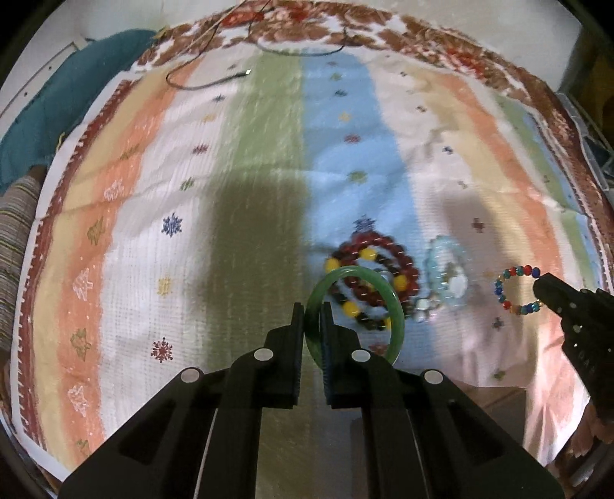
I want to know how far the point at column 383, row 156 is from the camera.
25.2 centimetres
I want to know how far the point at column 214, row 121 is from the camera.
26.6 centimetres
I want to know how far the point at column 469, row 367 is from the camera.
17.2 centimetres
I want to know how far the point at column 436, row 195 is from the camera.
23.4 centimetres
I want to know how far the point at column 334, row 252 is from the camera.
20.9 centimetres
